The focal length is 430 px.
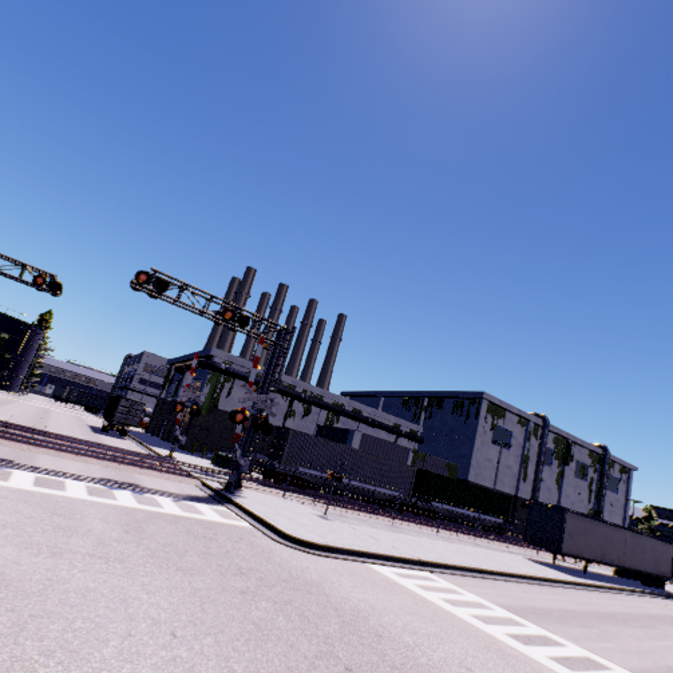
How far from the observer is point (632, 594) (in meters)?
24.3

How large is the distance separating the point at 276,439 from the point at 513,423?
37120 millimetres

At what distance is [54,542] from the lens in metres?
7.84

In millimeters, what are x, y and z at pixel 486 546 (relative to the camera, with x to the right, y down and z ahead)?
(11224, 15890, 30664)

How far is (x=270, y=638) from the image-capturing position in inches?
242

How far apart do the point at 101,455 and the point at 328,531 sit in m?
13.1

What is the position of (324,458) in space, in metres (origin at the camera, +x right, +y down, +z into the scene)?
(-0.81, 9.19, 30.90)

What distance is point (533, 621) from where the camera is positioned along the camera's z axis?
37.6 ft

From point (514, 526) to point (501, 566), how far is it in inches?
1542

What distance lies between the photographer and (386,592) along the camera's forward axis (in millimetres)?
10494

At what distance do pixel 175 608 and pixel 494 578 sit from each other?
14758 mm

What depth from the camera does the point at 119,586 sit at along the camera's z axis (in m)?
6.63

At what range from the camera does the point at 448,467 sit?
1991 inches

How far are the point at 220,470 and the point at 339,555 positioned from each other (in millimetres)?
18074

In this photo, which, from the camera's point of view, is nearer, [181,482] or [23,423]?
[181,482]

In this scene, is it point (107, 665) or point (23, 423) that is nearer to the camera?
point (107, 665)

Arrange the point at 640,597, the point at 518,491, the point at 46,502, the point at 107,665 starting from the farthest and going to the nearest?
the point at 518,491, the point at 640,597, the point at 46,502, the point at 107,665

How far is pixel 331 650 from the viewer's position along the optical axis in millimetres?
6274

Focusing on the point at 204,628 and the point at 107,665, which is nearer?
the point at 107,665

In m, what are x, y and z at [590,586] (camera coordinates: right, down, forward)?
(13.89, 13.80, 22.15)

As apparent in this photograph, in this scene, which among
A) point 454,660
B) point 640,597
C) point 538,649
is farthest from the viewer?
point 640,597

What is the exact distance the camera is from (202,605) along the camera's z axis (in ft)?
22.1

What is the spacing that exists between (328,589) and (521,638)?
15.5 ft
